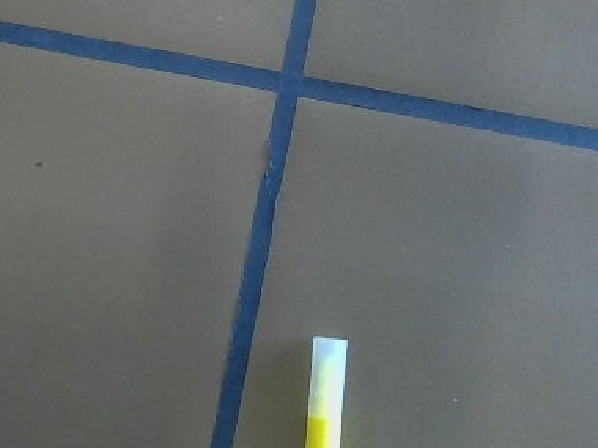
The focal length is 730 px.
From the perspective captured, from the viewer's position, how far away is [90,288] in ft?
1.108

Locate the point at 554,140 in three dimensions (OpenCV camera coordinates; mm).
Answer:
(123, -40, 358)

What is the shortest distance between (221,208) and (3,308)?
11.2 centimetres

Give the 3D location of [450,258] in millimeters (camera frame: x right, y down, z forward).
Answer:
(72, 17, 349)

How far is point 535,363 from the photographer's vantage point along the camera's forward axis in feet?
1.133

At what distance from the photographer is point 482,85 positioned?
0.360m

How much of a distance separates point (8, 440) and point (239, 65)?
0.682 ft

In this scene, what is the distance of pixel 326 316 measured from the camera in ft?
1.123

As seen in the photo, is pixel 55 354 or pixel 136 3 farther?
pixel 136 3

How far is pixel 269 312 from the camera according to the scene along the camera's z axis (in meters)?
0.341

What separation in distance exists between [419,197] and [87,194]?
158mm

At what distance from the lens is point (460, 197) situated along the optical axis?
353 millimetres

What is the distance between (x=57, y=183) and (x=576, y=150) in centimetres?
24.9

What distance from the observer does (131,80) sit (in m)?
0.350

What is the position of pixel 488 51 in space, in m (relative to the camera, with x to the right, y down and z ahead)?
(0.092, -0.084, 0.362)

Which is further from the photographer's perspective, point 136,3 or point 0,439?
point 136,3

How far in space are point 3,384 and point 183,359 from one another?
0.084 meters

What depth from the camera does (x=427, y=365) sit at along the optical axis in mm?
342

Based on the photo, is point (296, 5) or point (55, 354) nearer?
point (55, 354)

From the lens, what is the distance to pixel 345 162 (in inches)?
13.84

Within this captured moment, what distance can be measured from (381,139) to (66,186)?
0.499ft
